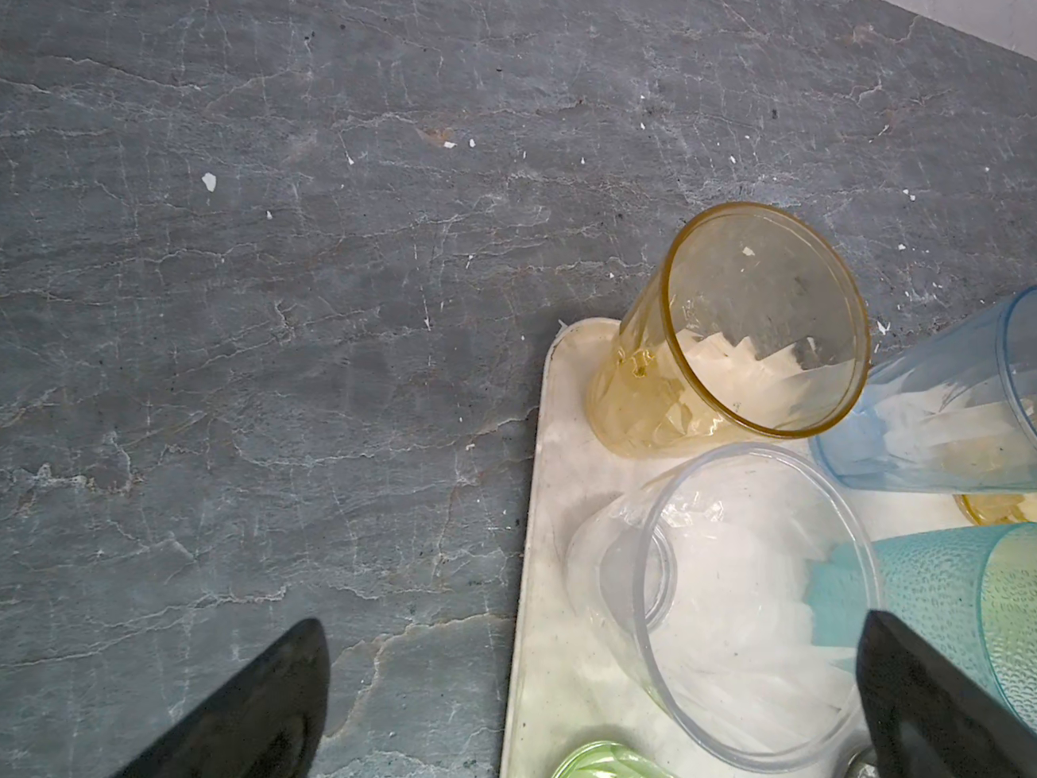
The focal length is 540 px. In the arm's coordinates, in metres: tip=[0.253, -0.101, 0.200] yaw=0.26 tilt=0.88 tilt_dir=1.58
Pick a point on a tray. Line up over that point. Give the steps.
Tray: at (573, 698)
Going straight down, the gripper lands at: (484, 606)
Offset right in the picture: about 0.046 m
Offset up in the picture: about -0.039 m
Picture right, in the arm's axes = (cos(yaw), sin(yaw)) = (cos(0.26), sin(0.26)) = (0.966, 0.257)
Picture up, in the arm's axes = (-sin(yaw), cos(yaw)) = (-0.257, 0.966)
Move = offset right * picture right + offset up * picture up = 0.046 * (0.966, 0.257) + (-0.039) * (-0.257, 0.966) = (0.054, -0.026) m
New position = tip + move = (0.253, -0.101) + (0.054, -0.026) = (0.307, -0.127) m
Distance to move = sqrt(0.054^2 + (-0.026)^2) = 0.060 m
Lined up before the move (within 0.02 m)? 0.060 >= 0.02, so no
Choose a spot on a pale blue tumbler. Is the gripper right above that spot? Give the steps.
Pale blue tumbler: at (1012, 404)
Going straight down, the gripper lands at: (484, 606)
Offset right in the picture: about 0.187 m
Offset up in the picture: about 0.072 m
Picture right, in the arm's axes = (cos(yaw), sin(yaw)) = (cos(0.26), sin(0.26)) = (0.966, 0.257)
Picture up, in the arm's axes = (-sin(yaw), cos(yaw)) = (-0.257, 0.966)
Move = offset right * picture right + offset up * picture up = 0.187 * (0.966, 0.257) + 0.072 * (-0.257, 0.966) = (0.162, 0.118) m
New position = tip + move = (0.253, -0.101) + (0.162, 0.118) = (0.415, 0.017) m
Distance to move = sqrt(0.162^2 + 0.118^2) = 0.200 m
Lined up (within 0.02 m)? 0.200 >= 0.02, so no
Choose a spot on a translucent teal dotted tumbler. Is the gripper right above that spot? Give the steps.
Translucent teal dotted tumbler: at (1002, 593)
Going straight down, the gripper lands at: (484, 606)
Offset right in the picture: about 0.189 m
Offset up in the picture: about 0.008 m
Picture right, in the arm's axes = (cos(yaw), sin(yaw)) = (cos(0.26), sin(0.26)) = (0.966, 0.257)
Picture up, in the arm's axes = (-sin(yaw), cos(yaw)) = (-0.257, 0.966)
Move = offset right * picture right + offset up * picture up = 0.189 * (0.966, 0.257) + 0.008 * (-0.257, 0.966) = (0.181, 0.056) m
New position = tip + move = (0.253, -0.101) + (0.181, 0.056) = (0.434, -0.045) m
Distance to move = sqrt(0.181^2 + 0.056^2) = 0.189 m
Lined up (within 0.02 m)? 0.189 >= 0.02, so no
